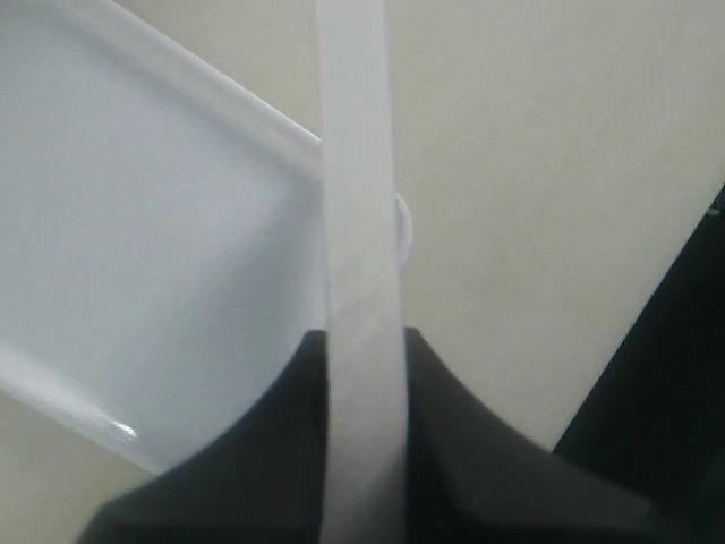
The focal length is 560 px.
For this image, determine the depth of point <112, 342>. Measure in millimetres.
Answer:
I'd say 301 millimetres.
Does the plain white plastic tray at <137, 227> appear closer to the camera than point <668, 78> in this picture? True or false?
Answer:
true
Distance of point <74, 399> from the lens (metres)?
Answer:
Its depth is about 0.298 metres.
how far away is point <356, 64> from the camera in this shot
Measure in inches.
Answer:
Estimated at 3.9 inches.
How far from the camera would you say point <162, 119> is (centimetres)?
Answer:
Roughly 30.8 centimetres.
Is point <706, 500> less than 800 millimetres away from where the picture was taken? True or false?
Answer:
true
